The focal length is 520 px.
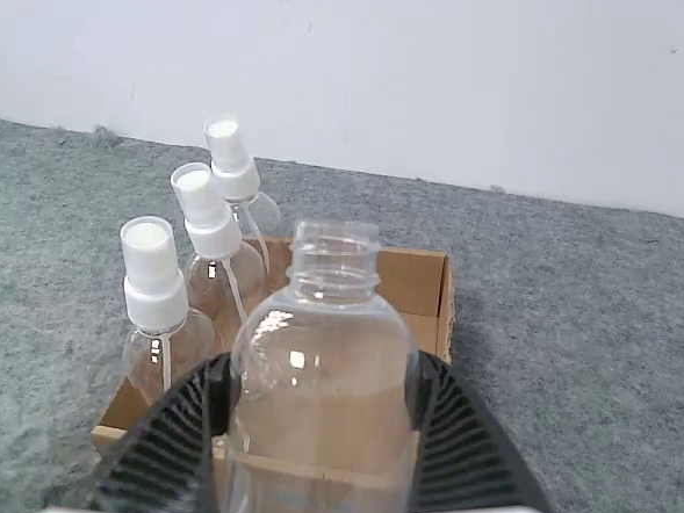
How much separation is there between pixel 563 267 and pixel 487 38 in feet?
0.56

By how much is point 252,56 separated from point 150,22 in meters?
0.10

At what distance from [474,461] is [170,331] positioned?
151 mm

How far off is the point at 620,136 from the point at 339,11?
22.8cm

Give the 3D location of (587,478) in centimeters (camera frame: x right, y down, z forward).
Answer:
(12.2, 11.1, 26.1)

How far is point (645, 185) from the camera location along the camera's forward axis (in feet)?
1.33

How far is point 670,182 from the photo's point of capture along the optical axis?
0.40 metres

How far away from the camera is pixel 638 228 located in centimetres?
39.9

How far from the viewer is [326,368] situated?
11.8 centimetres

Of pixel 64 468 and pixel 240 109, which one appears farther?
pixel 240 109

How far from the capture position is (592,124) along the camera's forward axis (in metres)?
0.39

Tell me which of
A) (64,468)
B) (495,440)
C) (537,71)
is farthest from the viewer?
(537,71)

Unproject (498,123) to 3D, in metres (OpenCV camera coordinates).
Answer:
(0.122, -0.103, 0.408)

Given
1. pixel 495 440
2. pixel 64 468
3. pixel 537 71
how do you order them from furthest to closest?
pixel 537 71 > pixel 64 468 > pixel 495 440

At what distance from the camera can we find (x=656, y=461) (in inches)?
10.48

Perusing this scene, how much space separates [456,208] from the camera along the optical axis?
0.42 meters

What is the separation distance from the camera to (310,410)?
11.6cm

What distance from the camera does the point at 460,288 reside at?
1.180 feet

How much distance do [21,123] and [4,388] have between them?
35.9 cm

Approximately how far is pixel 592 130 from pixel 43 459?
41.4 centimetres

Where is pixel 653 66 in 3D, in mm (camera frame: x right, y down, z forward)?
(211, -128, 356)

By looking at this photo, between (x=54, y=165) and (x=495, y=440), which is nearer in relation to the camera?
(x=495, y=440)

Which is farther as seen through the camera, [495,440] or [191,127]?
[191,127]
